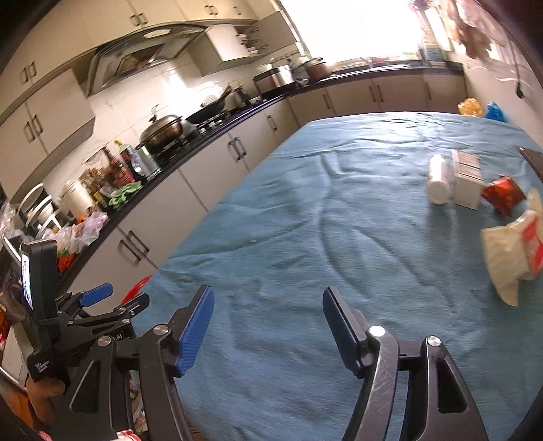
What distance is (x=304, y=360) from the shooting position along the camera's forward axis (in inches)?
5.18

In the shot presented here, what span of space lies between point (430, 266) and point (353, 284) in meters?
0.072

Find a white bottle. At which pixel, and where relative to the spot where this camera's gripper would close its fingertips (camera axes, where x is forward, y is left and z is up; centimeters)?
(439, 183), offset (2.8, -17.9, 9.0)

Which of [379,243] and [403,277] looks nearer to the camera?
[403,277]

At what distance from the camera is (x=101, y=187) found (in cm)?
80.3

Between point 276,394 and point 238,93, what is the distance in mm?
2038

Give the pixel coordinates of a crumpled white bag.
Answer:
[516,254]

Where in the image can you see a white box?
(468, 183)

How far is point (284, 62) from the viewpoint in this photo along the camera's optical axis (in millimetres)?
1590

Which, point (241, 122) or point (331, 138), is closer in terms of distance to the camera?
point (331, 138)

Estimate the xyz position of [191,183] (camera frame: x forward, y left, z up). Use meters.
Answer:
(0.954, 0.374, 0.252)

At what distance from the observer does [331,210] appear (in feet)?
0.793

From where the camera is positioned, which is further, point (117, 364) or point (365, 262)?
point (365, 262)

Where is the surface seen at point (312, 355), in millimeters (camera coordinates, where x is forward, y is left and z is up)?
(132, -33, -89)

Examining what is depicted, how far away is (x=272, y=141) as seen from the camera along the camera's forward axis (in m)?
1.377

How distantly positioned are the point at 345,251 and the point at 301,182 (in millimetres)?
164

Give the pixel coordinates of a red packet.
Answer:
(504, 194)

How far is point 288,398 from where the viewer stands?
0.370 feet

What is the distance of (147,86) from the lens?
1058 mm

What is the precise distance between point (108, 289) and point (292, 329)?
9.78 inches

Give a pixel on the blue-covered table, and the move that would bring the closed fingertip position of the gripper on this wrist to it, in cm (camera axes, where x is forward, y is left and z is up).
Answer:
(305, 237), offset (9.8, -4.1, 3.3)

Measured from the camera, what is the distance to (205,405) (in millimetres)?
123
